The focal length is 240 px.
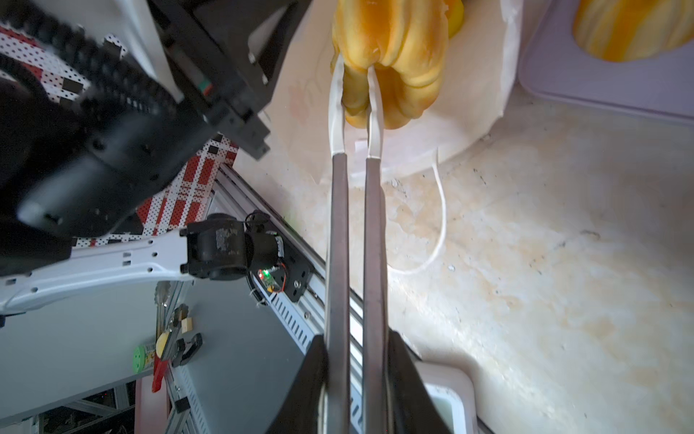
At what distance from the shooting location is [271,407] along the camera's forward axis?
422 millimetres

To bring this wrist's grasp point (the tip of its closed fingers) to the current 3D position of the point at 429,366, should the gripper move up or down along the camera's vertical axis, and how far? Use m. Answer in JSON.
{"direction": "down", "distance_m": 0.108}

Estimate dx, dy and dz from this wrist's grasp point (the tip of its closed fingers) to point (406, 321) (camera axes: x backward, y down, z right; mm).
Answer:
(-210, 77, 69)

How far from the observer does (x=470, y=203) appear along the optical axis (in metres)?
0.274

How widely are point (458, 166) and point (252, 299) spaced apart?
0.439 metres

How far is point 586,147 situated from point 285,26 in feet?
0.894

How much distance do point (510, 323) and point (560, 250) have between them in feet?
0.265

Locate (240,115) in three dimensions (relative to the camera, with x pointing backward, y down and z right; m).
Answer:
(-0.136, -0.050, -0.062)

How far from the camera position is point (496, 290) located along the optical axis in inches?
9.92

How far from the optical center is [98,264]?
292 mm

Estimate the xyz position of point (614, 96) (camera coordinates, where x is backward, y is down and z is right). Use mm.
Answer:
(-213, -96, 230)

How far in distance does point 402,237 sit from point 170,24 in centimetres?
27.8

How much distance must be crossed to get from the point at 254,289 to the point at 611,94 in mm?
556

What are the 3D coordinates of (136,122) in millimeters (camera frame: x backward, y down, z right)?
(-128, -44, -114)

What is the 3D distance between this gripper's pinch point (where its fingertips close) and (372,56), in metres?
0.132

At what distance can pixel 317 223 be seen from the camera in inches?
16.07

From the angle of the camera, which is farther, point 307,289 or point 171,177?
point 307,289

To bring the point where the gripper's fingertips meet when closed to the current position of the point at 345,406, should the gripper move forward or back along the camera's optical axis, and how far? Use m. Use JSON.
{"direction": "back", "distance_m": 0.019}

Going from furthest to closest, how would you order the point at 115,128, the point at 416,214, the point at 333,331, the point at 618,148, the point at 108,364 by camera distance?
the point at 108,364 → the point at 416,214 → the point at 618,148 → the point at 115,128 → the point at 333,331

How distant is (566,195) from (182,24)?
12.26 inches

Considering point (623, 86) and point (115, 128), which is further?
point (623, 86)

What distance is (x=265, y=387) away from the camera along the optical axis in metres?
0.437

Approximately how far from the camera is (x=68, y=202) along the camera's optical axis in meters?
0.129

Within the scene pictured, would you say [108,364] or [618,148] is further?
[108,364]

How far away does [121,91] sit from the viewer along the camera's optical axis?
4.34 inches

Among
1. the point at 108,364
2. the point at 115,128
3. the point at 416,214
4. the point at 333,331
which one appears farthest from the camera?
the point at 108,364

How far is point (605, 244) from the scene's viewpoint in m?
0.209
